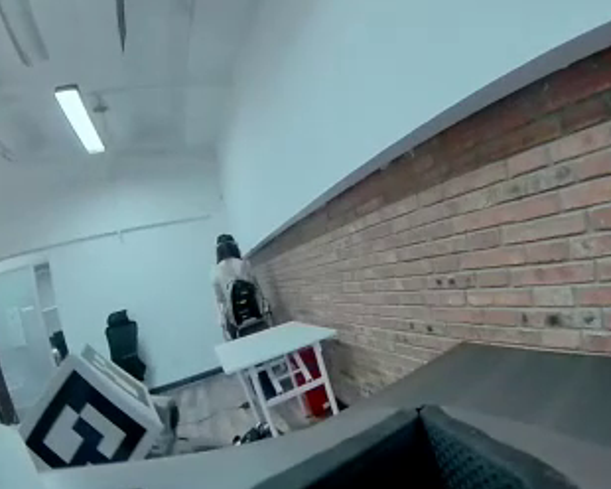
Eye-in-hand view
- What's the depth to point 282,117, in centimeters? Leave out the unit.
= 164.9
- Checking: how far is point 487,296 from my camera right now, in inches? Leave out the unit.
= 28.4
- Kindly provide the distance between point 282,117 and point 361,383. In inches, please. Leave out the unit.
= 61.0
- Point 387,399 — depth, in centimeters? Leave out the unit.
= 66.3
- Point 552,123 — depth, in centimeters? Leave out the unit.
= 47.4
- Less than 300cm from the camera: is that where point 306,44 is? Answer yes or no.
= yes
